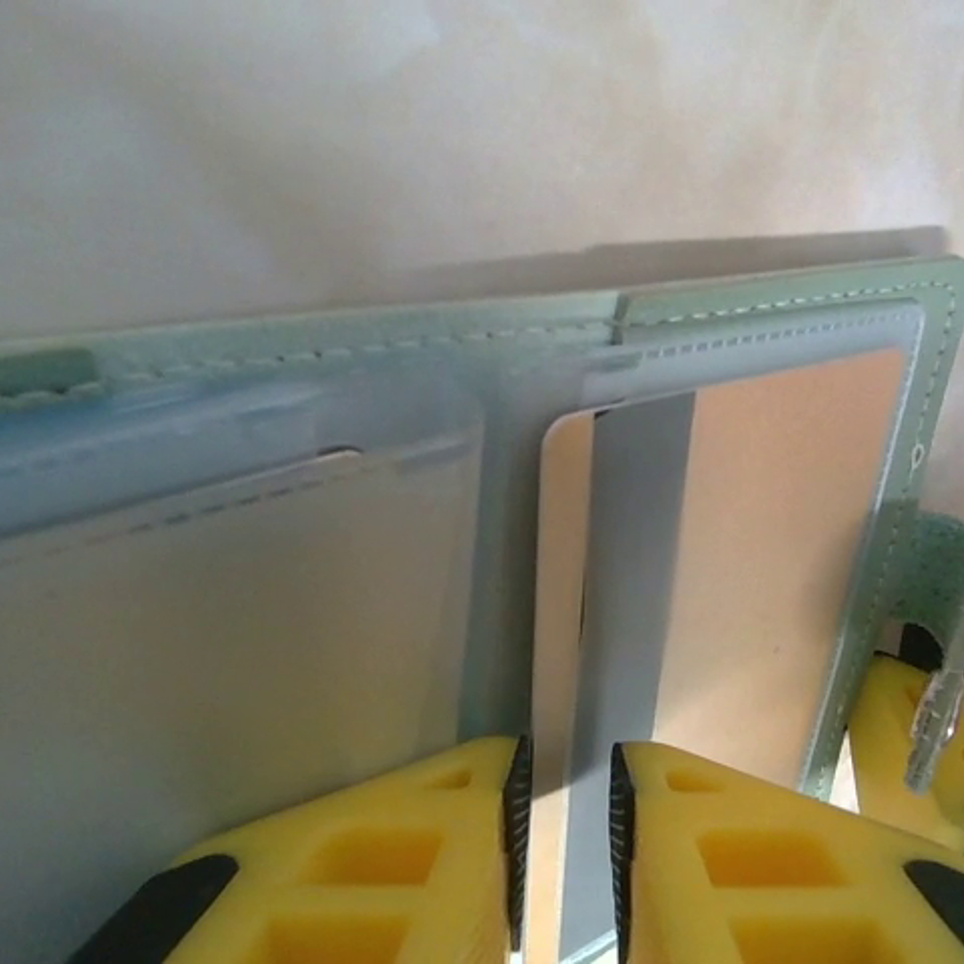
Would nudging the camera leftward bring the holder at (239, 402) closer to the middle of the view? Return JSON.
=> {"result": "yes"}
Should the operator aim the camera further right or left to frame the card at (782, 561) in the middle? Return JSON.
=> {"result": "right"}
Which side edge, right or left, could the card at (782, 561) reach only after the longer sideways trip? Return JSON.
=> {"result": "left"}
